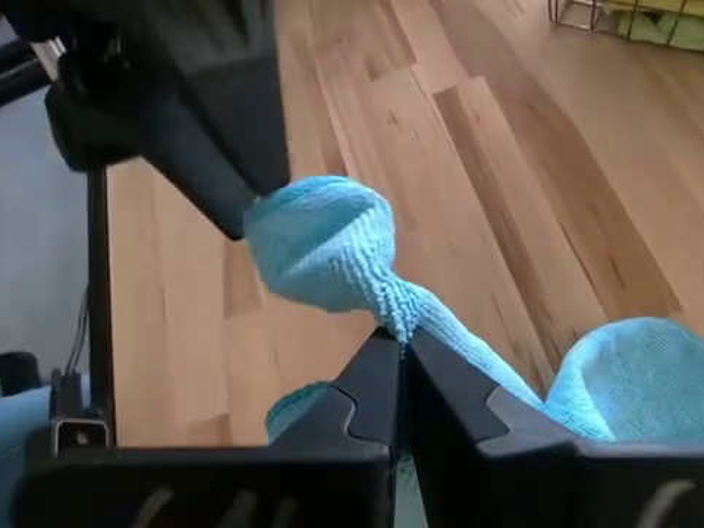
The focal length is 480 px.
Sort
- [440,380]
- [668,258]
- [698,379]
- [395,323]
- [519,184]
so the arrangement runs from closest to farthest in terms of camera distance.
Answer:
[440,380] → [395,323] → [698,379] → [668,258] → [519,184]

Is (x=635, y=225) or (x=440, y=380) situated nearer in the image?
(x=440, y=380)

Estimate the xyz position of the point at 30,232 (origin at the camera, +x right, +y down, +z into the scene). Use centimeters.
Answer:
(-107.8, -10.6, 160.4)

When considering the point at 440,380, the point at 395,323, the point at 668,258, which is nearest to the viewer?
the point at 440,380

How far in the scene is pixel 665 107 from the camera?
0.343 metres

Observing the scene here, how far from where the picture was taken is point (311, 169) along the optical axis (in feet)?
1.331

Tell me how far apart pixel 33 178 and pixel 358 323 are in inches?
71.25

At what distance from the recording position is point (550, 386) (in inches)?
11.53

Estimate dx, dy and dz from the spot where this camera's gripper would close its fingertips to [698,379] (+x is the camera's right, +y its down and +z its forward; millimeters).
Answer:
(186, 46, 157)

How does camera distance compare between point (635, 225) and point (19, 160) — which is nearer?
point (635, 225)

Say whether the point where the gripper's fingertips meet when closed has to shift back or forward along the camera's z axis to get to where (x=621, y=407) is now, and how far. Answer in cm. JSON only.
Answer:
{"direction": "forward", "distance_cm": 16.2}

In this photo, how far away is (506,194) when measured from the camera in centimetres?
35.0

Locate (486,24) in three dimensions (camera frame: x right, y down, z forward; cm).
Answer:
(11.8, -21.1, 41.5)

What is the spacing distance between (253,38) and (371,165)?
0.801 feet

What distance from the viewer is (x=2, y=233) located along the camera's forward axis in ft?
5.369

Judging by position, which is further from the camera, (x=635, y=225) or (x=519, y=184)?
(x=519, y=184)

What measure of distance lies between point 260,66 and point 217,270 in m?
0.260

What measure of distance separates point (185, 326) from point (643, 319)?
0.325 metres

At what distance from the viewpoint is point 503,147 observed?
36.5 cm

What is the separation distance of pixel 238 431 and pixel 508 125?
1.005 feet

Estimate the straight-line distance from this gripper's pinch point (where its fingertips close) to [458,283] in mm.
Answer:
234

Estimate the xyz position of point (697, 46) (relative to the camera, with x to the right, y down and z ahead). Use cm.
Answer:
(25.9, -16.3, 35.0)

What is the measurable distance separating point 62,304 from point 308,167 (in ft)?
4.430

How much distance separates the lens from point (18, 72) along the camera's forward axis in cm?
54.7

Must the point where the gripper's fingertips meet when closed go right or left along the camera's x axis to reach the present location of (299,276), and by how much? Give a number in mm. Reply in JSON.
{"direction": "left", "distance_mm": 25}

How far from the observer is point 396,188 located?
0.377 m

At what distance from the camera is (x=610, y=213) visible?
324 millimetres
